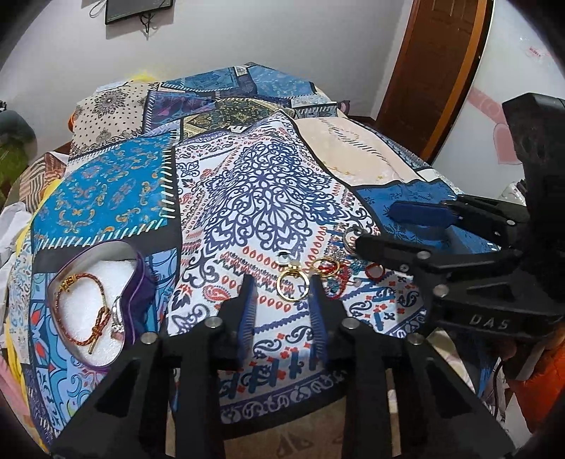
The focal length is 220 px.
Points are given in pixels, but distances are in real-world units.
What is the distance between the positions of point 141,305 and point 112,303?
0.076 ft

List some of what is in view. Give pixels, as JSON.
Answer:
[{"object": "gold ring", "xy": [292, 287]}]

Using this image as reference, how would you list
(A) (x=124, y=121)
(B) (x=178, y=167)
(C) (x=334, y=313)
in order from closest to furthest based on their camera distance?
(C) (x=334, y=313), (B) (x=178, y=167), (A) (x=124, y=121)

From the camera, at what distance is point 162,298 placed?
0.141 metres

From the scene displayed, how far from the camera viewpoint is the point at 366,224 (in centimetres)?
16.4

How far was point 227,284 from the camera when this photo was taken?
0.398ft

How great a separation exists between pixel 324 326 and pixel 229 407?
0.192ft

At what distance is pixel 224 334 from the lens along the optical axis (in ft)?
0.240

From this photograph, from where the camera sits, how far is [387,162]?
257mm

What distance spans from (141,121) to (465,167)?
4.470ft

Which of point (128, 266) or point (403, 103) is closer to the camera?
point (128, 266)

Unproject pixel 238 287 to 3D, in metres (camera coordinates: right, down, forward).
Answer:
(-0.026, 0.035, 0.122)

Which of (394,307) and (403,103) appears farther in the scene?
(403,103)

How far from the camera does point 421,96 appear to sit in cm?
130.9

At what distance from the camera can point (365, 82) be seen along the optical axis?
160.7cm

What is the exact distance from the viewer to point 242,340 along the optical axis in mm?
75

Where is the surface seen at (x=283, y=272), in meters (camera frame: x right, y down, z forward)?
(0.000, 0.027, 0.132)

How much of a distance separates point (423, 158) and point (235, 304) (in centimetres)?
135.2
